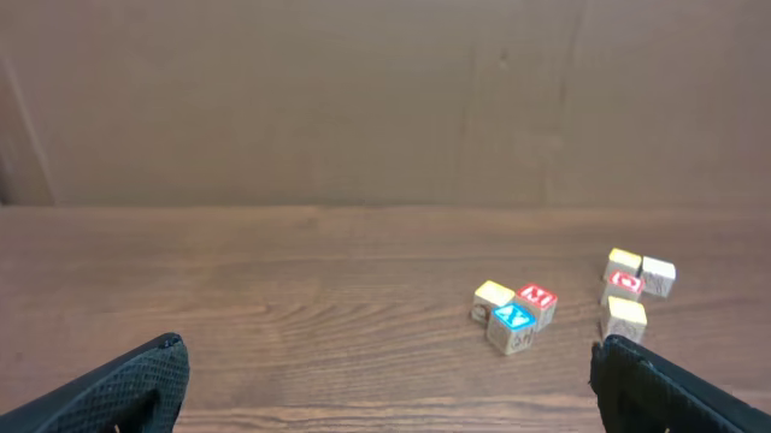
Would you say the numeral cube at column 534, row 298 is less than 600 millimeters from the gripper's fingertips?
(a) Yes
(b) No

(a) Yes

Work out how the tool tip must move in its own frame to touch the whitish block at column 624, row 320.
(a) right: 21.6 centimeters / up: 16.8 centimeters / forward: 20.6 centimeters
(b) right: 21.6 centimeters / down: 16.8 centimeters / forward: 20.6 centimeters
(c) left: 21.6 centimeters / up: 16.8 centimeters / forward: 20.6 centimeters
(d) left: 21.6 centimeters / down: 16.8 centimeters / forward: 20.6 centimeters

(b) right: 21.6 centimeters / down: 16.8 centimeters / forward: 20.6 centimeters

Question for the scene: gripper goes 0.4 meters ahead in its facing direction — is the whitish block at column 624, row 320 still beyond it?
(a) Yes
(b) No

(b) No

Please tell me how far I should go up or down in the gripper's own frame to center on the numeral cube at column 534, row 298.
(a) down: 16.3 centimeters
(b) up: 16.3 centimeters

(a) down: 16.3 centimeters

